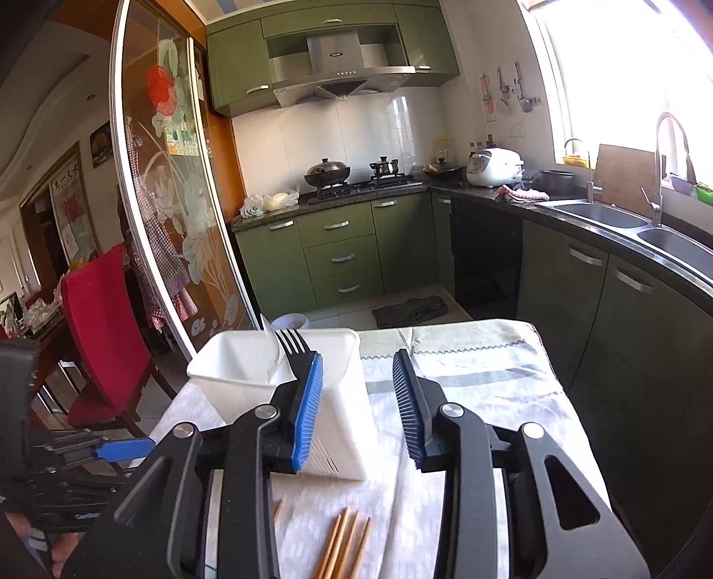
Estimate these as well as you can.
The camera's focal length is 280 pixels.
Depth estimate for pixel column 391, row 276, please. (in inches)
about 73.8 in
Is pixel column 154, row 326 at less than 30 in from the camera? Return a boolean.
false
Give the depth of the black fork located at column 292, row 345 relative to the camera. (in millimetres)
about 228 mm
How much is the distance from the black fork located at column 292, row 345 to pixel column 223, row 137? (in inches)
about 79.5 in
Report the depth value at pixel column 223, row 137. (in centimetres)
about 159.8 cm
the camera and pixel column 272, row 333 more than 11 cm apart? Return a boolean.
true
